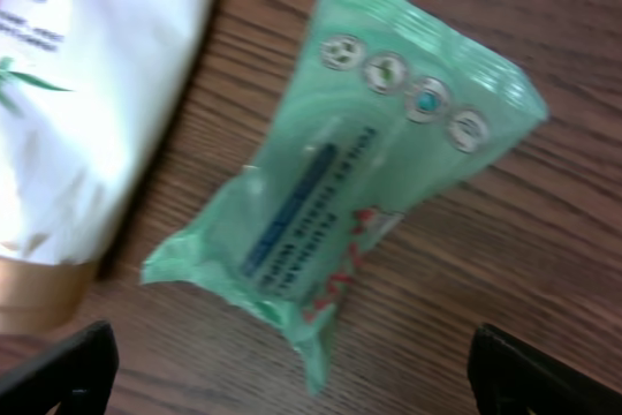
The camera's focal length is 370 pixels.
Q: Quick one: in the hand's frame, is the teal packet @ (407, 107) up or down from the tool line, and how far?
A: 52 millimetres up.
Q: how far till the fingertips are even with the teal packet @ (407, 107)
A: ~41 millimetres.
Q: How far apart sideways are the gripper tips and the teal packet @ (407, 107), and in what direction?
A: 34 millimetres to the right.
